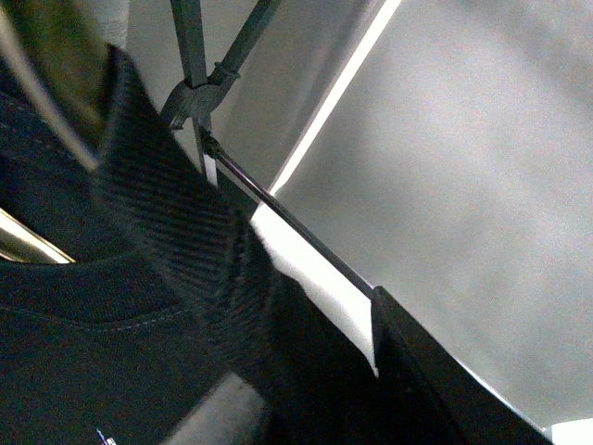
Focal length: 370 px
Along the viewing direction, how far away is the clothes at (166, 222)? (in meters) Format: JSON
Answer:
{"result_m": 0.066}
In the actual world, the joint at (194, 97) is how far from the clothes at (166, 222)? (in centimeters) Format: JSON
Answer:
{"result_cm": 70.6}
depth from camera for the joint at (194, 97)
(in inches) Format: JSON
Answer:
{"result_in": 27.7}
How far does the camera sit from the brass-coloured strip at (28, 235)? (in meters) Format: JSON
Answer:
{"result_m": 0.115}
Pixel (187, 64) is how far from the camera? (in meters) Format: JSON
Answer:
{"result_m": 0.630}
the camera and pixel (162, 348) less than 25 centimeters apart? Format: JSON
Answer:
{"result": true}
